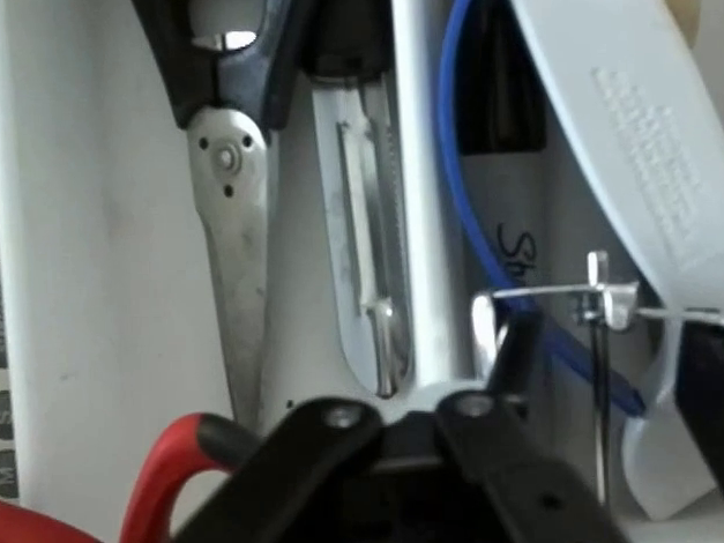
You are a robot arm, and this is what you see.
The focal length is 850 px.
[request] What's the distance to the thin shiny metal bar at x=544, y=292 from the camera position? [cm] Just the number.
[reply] 19.8
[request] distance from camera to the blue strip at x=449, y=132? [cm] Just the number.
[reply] 17.9
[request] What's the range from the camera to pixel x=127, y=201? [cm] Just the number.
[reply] 22.8
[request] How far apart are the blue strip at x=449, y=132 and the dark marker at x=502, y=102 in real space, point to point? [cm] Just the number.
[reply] 3.0
